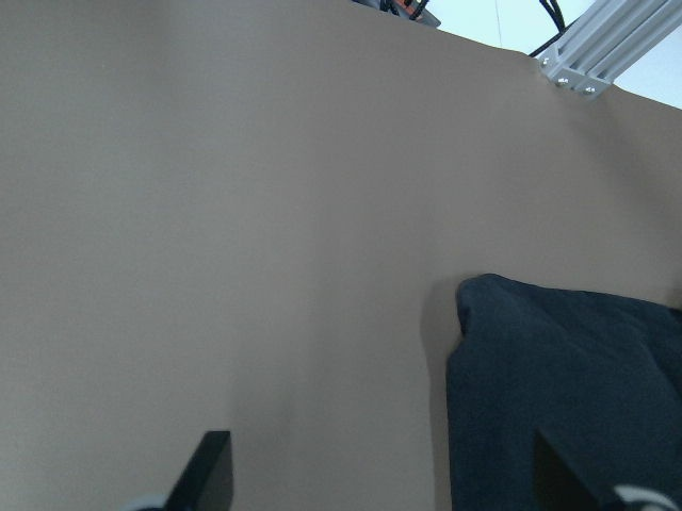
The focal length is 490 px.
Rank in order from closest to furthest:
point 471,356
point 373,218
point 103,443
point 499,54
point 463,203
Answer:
point 103,443, point 471,356, point 373,218, point 463,203, point 499,54

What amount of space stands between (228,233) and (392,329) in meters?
0.127

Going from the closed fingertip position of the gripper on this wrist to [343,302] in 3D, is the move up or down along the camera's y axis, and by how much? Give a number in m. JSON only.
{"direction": "up", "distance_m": 0.026}

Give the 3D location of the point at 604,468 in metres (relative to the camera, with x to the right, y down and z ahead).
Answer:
(0.180, 0.149, 0.341)

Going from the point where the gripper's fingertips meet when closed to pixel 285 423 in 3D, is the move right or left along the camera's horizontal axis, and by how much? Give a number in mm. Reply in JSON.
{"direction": "left", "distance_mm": 48}

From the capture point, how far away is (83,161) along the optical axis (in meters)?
0.304

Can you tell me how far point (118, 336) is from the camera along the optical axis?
10.90 inches

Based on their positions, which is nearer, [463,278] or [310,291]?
[310,291]

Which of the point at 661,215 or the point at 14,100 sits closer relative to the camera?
the point at 14,100

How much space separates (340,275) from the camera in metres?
0.337

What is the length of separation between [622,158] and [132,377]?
1.550 ft

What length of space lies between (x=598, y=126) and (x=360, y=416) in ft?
1.237

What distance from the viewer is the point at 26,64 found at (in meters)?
0.313

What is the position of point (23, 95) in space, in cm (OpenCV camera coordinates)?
(-20.0, -10.0, 30.6)

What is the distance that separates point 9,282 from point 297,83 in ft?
0.777

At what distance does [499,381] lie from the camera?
337 millimetres

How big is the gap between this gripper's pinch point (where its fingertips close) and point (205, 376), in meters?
0.156

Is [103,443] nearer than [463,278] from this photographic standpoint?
Yes

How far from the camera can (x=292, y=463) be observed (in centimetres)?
28.5

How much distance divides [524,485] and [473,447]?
4.0cm

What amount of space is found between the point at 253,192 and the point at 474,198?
0.592 feet

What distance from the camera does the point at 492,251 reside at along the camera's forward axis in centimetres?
39.0

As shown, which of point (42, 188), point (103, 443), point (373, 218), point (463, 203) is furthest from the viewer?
point (463, 203)

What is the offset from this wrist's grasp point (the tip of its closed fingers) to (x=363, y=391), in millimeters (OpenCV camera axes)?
(0, 29, 154)

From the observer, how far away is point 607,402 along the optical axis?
0.363 metres

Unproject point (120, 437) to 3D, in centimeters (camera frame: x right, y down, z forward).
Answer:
(-11.9, 9.7, 26.1)

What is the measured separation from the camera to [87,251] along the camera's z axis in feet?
0.941
